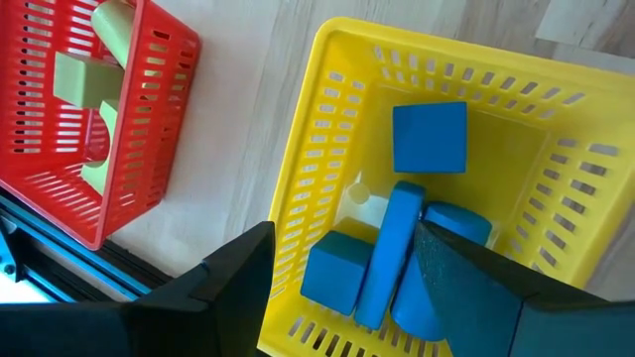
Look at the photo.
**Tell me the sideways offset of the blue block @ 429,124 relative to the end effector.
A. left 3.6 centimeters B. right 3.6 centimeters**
B. right 3.6 centimeters

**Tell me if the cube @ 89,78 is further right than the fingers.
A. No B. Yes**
A. No

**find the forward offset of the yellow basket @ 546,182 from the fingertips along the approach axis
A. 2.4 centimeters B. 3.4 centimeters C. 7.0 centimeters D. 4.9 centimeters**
B. 3.4 centimeters

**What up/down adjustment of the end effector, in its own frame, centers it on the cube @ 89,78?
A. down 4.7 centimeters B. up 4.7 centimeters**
B. up 4.7 centimeters

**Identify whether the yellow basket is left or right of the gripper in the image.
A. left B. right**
B. right

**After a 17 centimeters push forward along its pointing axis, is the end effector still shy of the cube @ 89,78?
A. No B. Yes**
A. No

